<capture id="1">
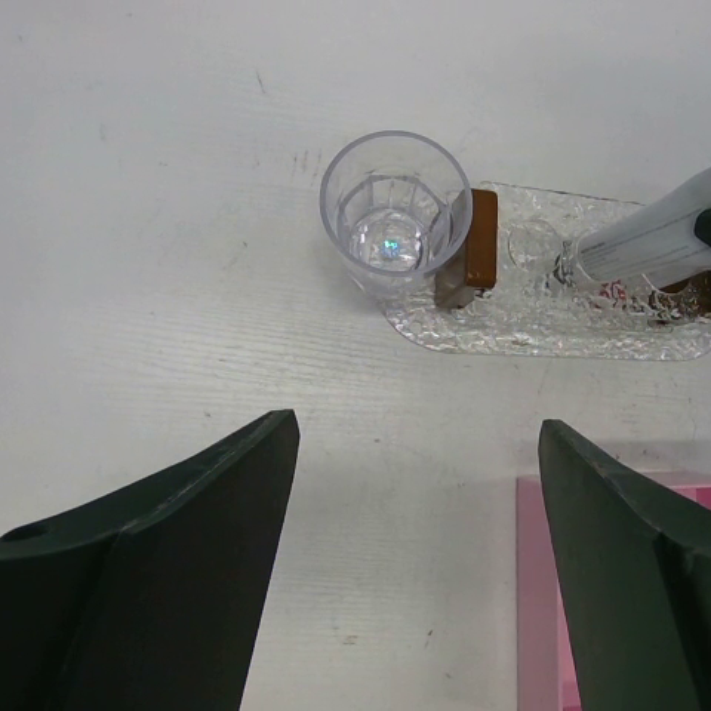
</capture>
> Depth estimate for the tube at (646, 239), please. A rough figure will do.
Maybe 31 cm.
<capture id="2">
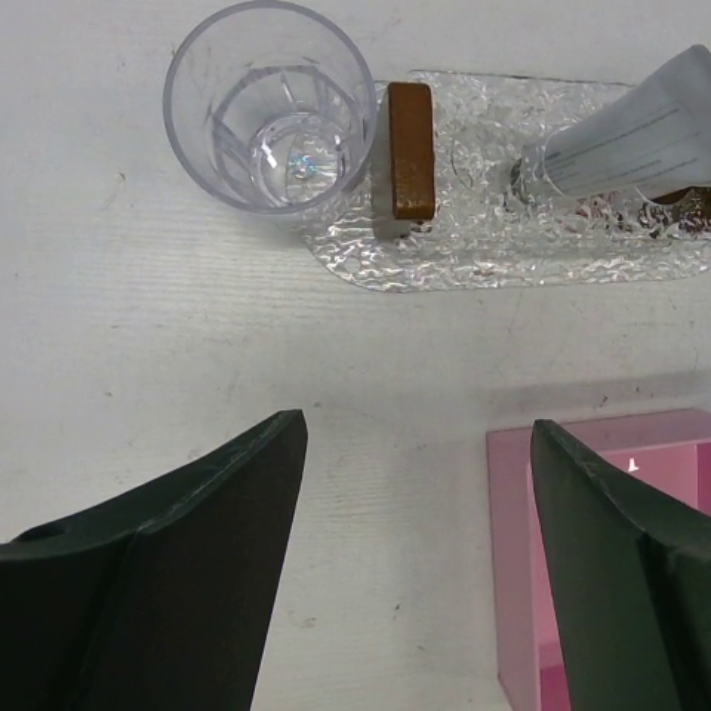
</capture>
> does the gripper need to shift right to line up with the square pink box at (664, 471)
Yes
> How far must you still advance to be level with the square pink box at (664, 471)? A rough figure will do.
11 cm along the approach axis.
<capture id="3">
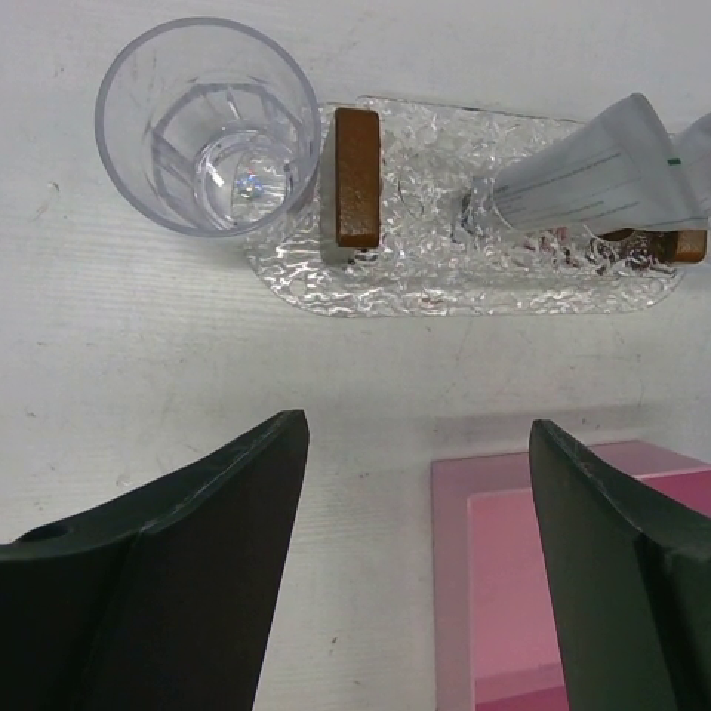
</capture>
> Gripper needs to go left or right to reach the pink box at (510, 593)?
Right, that's it.
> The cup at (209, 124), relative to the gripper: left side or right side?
I'd say left.
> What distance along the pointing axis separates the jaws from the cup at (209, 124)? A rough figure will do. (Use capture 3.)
Roughly 20 cm ahead of the tips.
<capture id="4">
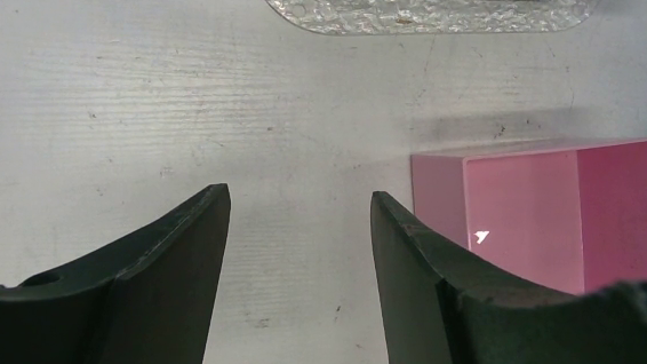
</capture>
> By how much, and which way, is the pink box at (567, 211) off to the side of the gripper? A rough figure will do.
21 cm to the right, roughly.
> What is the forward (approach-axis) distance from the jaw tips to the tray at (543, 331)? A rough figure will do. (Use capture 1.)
Approx. 21 cm.
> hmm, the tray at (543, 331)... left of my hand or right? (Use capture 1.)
Easy: right.
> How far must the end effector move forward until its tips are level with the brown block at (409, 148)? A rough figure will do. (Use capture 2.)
I'd say 15 cm.
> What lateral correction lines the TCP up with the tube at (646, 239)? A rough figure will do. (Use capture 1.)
Maybe 11 cm to the right.
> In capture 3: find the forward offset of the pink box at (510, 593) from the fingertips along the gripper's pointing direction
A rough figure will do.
4 cm ahead.
